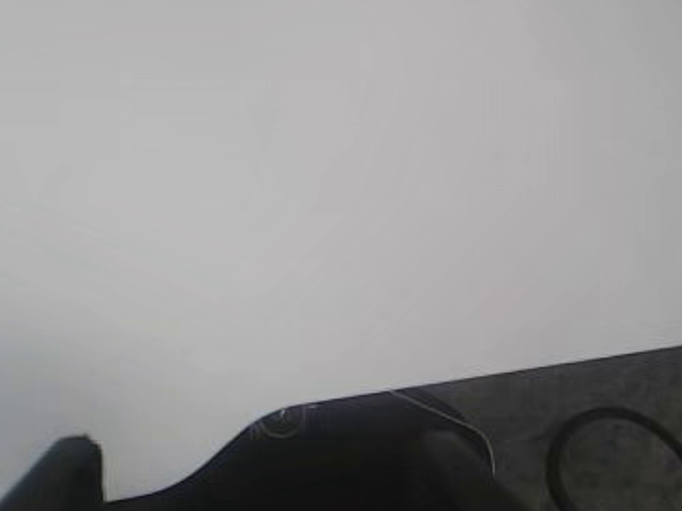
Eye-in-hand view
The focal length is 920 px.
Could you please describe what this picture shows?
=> A large, plain pale surface fills most of the view, with dark gripper parts along the bottom edge and a black curved, ring-like object on a dark grey surface at the lower right.
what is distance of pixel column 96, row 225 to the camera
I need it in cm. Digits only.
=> 33.7
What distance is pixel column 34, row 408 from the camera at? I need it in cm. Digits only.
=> 32.9
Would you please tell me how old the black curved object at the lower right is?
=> I'm sorry, but I can't tell its age from the photo.
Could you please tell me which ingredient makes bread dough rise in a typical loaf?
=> Yeast.
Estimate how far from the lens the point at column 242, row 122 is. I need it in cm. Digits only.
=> 35.7
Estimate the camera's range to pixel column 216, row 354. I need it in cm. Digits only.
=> 35.4
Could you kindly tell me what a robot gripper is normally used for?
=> It is normally used for grasping, holding and moving objects.
